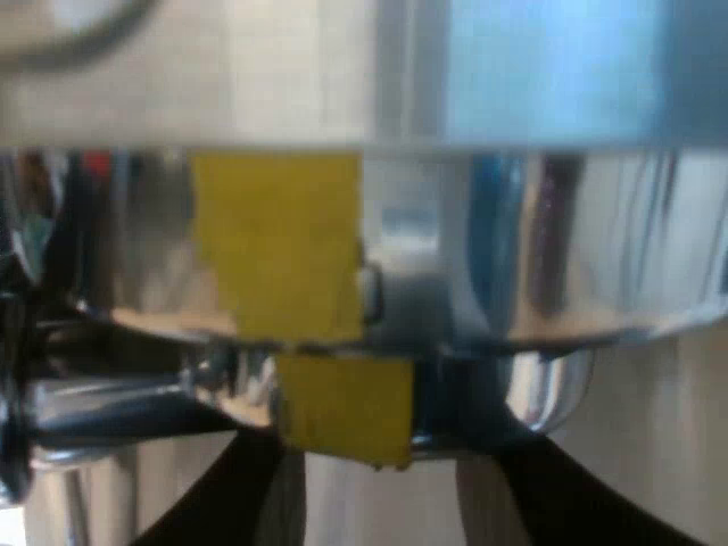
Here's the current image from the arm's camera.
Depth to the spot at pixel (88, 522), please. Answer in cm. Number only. 17.3
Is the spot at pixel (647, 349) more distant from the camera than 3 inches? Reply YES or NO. YES.
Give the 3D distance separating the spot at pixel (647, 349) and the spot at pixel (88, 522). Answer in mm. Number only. 141
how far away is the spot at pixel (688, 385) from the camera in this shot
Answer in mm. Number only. 161
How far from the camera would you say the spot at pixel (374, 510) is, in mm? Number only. 170
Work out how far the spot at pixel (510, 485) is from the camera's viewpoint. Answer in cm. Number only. 8.1
